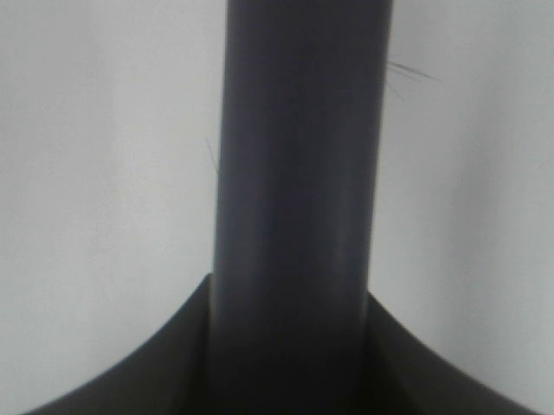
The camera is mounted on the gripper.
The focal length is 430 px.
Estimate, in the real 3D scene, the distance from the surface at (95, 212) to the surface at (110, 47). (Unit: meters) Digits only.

0.096

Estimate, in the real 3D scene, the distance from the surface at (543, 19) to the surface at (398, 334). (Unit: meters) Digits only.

0.266

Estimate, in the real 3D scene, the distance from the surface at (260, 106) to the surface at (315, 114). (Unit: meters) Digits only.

0.010

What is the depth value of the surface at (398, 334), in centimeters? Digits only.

8.6

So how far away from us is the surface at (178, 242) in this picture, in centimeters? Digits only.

26.8

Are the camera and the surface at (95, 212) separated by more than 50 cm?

No.

